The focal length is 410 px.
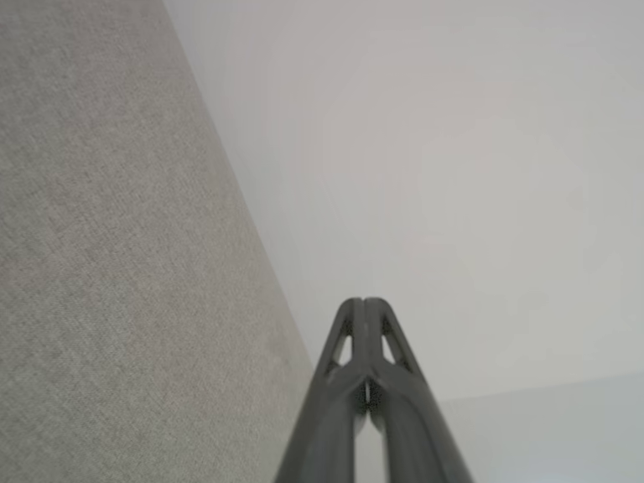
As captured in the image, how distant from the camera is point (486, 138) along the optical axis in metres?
0.527

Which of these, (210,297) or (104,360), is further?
(210,297)

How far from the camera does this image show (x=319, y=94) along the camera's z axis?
0.540 m

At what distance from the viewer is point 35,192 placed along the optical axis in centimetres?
19.1

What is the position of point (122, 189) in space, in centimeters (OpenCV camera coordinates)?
(-11.0, -2.9, 24.3)

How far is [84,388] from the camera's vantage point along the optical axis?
0.615 ft

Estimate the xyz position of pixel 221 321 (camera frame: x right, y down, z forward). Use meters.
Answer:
(-0.073, 0.060, 0.308)

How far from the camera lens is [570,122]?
1.644 ft

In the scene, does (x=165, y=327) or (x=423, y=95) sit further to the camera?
(x=423, y=95)

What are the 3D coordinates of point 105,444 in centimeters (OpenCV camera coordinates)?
(-9.9, 9.4, 18.9)

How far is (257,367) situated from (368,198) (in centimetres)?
31.9

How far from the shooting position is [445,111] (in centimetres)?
52.1

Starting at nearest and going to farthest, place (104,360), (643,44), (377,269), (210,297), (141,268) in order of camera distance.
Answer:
1. (104,360)
2. (141,268)
3. (210,297)
4. (643,44)
5. (377,269)

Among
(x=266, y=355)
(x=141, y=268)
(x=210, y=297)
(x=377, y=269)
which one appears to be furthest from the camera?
(x=377, y=269)

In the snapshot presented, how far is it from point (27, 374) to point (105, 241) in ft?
0.245

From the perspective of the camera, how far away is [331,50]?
51.6 centimetres

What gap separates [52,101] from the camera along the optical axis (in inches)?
8.35

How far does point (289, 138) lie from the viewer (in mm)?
570

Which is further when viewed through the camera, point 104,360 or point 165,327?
point 165,327

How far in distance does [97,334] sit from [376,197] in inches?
17.21

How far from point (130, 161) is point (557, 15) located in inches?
18.92

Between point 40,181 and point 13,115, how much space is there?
29mm

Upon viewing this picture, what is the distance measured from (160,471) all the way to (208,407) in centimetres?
5.3
